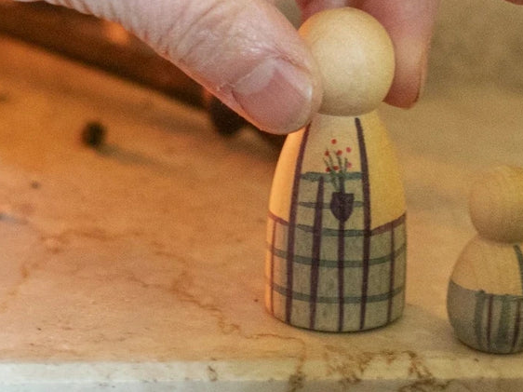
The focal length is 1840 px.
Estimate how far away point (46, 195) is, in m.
0.536
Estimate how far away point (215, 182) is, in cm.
54.9
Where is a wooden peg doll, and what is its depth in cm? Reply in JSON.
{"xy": [339, 192], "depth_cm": 43.0}
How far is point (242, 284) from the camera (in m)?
0.464
